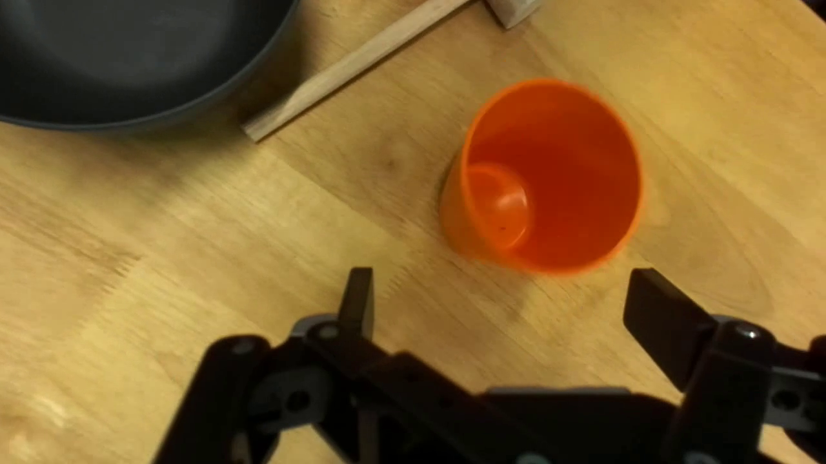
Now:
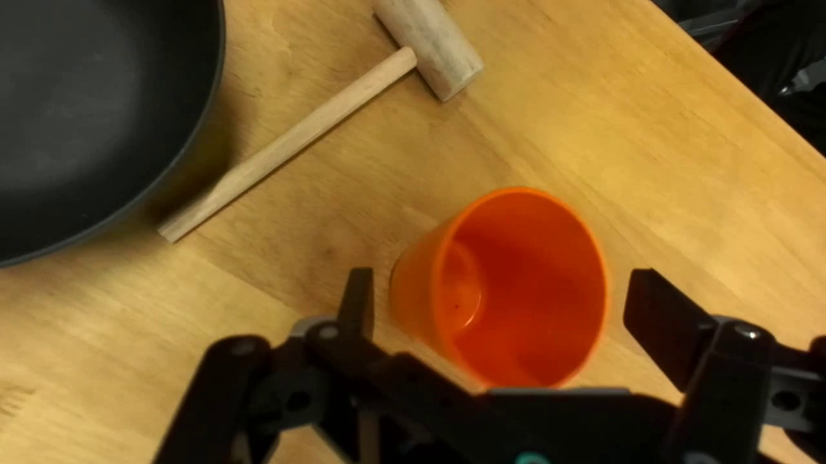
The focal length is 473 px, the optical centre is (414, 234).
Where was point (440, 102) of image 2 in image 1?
[504, 29]
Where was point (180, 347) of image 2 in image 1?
[258, 235]
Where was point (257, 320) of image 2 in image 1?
[324, 219]
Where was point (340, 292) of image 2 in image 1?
[399, 201]
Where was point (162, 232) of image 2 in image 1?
[247, 130]
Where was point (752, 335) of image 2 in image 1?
on the gripper
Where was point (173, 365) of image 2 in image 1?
[252, 249]
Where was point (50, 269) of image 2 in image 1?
[155, 158]
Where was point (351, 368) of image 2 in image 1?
on the gripper
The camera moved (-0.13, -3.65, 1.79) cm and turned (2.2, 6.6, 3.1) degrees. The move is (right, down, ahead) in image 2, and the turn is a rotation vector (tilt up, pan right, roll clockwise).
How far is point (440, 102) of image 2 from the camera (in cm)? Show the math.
In image 1: (504, 29)
Lens distortion: small
With the camera's turn undone = (504, 29) rotated by (-2.2, -6.6, -3.1) degrees = (437, 50)
Disparity in y = 50 - 102 = -52 px
Pixels from centre = 50 - 234 = -184 px
Depth = (focal length * move down - pixels from centre * move ahead) / disparity = (473 * (-3.65) - (-184) * 1.79) / (-52) = (-1726.45 - (-329.36)) / (-52) = -1397.09 / (-52) = 26.9 cm
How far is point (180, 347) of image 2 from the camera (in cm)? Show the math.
In image 1: (258, 235)
Lens distortion: small
With the camera's turn undone = (258, 235) rotated by (-2.2, -6.6, -3.1) degrees = (196, 264)
Disparity in y = 264 - 347 = -83 px
Pixels from centre = 264 - 234 = 30 px
Depth = (focal length * move down - pixels from centre * move ahead) / disparity = (473 * (-3.65) - 30 * 1.79) / (-83) = (-1726.45 - 53.7) / (-83) = -1780.15 / (-83) = 21.4 cm
